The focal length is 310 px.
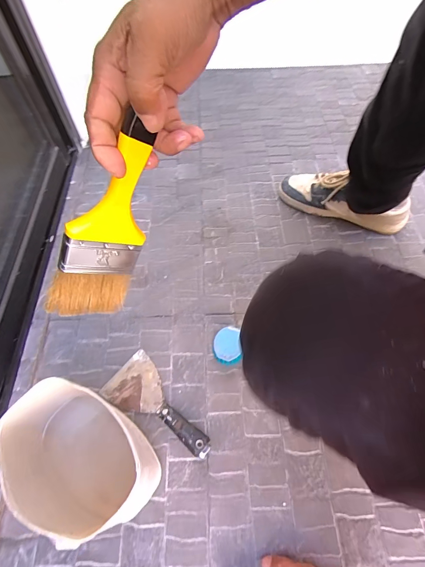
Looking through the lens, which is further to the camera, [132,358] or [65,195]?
[65,195]

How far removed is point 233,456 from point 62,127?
834mm

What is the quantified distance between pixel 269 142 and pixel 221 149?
139mm

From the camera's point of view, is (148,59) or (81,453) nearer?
(148,59)

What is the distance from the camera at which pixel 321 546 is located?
433 mm

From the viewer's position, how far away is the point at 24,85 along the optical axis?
0.65m

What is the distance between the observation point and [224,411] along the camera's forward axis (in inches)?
20.65

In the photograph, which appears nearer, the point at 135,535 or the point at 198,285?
the point at 135,535

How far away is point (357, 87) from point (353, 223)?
0.60m

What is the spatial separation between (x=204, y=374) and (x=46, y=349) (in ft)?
0.99

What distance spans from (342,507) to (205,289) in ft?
1.38

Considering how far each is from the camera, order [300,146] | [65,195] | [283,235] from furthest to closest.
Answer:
[300,146], [65,195], [283,235]

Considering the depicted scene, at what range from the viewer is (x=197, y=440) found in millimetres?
483

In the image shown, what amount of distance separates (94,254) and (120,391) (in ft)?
1.10

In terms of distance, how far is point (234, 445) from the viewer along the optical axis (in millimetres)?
498

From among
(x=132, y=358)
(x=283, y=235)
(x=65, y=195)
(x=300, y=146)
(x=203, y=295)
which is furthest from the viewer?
(x=300, y=146)

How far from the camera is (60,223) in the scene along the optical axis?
28.65 inches

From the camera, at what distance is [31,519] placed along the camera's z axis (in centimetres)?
31.9

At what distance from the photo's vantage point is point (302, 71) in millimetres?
1059

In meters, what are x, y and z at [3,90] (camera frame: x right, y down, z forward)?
(-0.575, -0.531, 0.851)

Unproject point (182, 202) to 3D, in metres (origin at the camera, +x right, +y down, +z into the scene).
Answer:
(-0.073, -0.197, 0.754)

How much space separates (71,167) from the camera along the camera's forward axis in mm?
812

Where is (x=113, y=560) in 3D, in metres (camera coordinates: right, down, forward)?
(-0.139, 0.387, 0.432)
